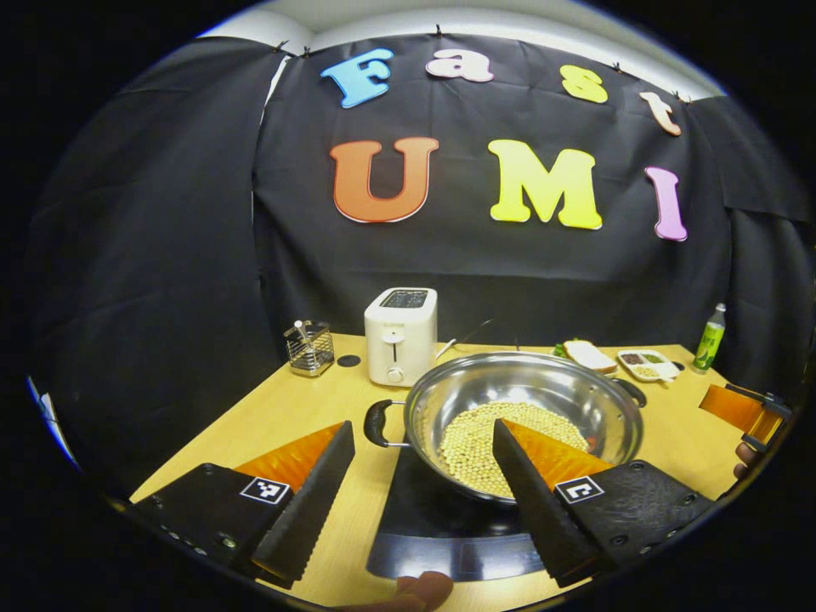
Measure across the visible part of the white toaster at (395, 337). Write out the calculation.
Real span ~ 12.4 cm
Edges: (365, 337), (436, 337)
Span in pixels = 436 - 365 = 71 px
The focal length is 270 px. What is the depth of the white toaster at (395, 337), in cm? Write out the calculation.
Depth = focal length * real span / span in pixels = 270 * 12.4 / 71 = 47.2 cm
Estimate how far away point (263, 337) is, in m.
0.784
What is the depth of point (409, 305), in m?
0.515
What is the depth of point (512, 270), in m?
0.769
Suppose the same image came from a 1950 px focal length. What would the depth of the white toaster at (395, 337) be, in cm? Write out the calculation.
Depth = focal length * real span / span in pixels = 1950 * 12.4 / 71 = 340.6 cm
